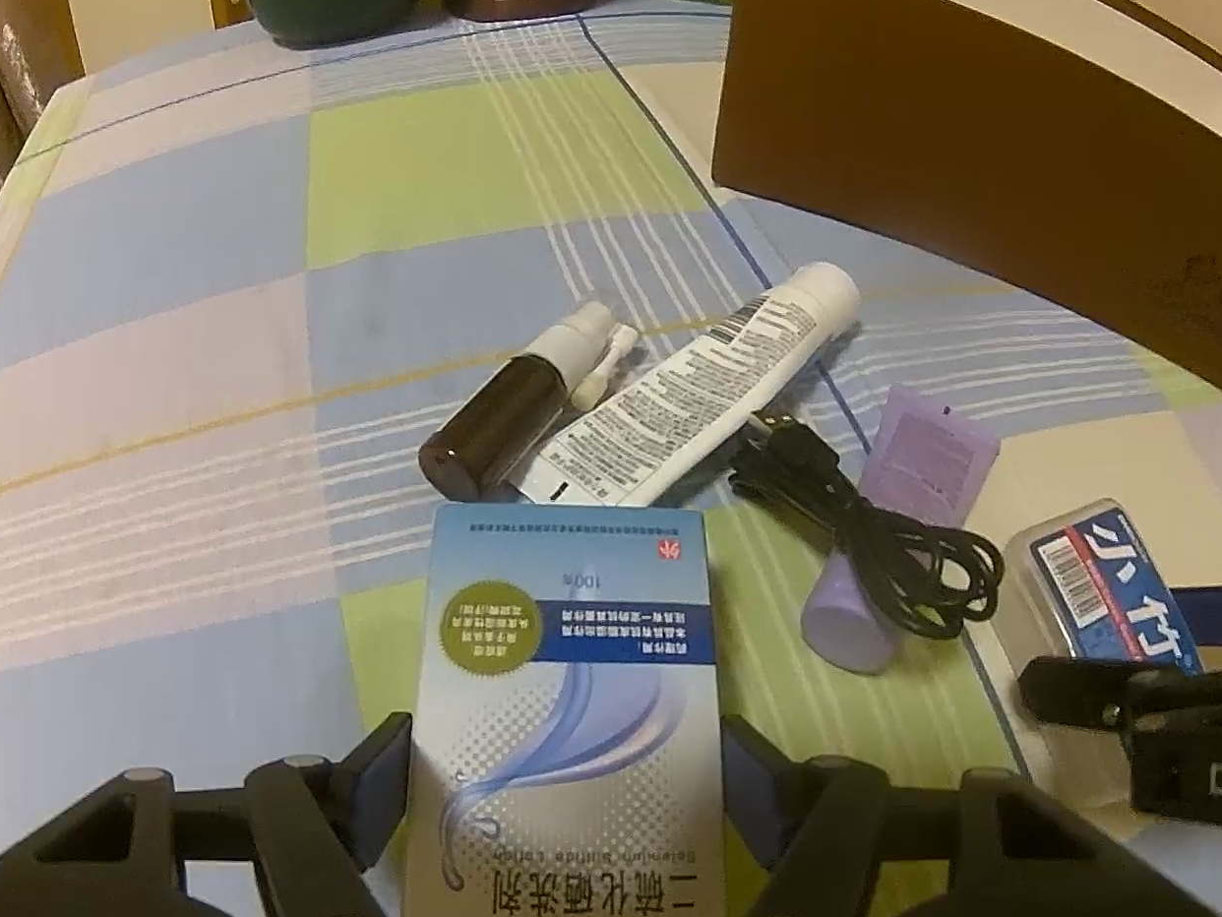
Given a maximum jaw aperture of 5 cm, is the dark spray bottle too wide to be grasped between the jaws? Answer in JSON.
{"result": false}
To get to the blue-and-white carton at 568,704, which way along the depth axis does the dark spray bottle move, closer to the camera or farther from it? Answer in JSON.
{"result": "closer"}
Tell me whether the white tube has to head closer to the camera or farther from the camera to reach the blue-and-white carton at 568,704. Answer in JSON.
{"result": "closer"}
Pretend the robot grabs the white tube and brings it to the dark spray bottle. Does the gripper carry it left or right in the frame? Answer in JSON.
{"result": "left"}
